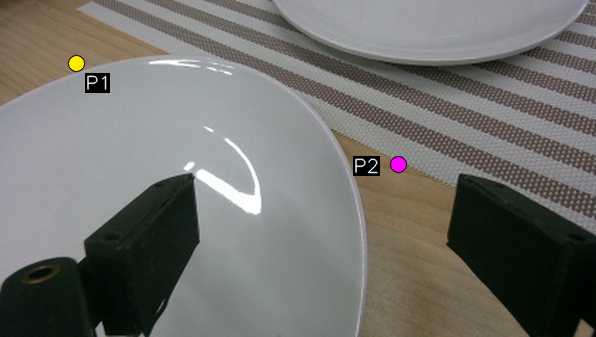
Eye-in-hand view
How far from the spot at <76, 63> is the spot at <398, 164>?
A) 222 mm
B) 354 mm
A

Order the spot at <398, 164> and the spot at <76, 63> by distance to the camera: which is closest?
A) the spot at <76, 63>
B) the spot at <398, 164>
B

